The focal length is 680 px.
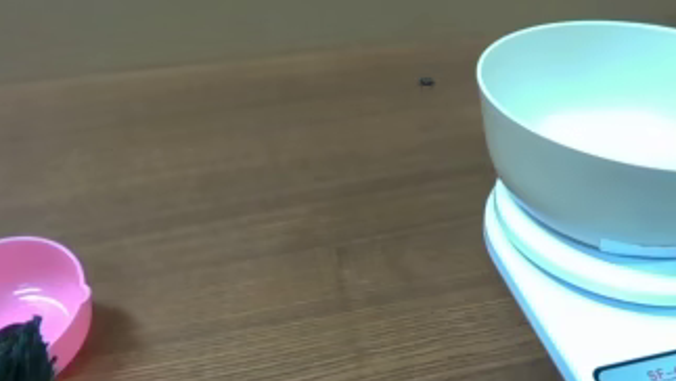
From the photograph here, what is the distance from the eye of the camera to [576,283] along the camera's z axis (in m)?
0.316

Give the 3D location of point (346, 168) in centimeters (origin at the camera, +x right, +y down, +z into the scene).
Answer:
(0.6, -1.5, 46.2)

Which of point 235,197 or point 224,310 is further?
point 235,197

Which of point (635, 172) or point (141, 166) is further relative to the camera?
point (141, 166)

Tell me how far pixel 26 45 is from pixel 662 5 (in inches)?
24.04

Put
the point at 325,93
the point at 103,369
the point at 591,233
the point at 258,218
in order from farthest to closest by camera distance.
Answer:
the point at 325,93
the point at 258,218
the point at 103,369
the point at 591,233

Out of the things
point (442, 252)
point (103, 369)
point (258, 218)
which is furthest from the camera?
point (258, 218)

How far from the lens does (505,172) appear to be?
33.3cm

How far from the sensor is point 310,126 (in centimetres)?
51.0

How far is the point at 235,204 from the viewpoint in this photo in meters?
0.433

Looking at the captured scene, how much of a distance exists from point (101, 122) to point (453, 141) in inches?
10.50

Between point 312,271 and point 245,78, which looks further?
point 245,78

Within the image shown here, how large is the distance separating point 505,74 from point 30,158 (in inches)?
13.04

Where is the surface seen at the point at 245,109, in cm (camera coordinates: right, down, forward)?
(-7.1, -6.4, 53.6)

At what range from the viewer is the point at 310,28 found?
2.020 feet

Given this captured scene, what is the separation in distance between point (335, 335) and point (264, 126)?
21.6 centimetres

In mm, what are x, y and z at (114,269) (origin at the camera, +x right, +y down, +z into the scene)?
(-122, 42, 387)

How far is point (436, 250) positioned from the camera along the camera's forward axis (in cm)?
38.8

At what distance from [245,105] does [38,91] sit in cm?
18.0

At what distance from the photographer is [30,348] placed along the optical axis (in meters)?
0.096

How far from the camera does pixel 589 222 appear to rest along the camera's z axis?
300mm

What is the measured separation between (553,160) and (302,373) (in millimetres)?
149

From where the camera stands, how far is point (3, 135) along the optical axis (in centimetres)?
51.6
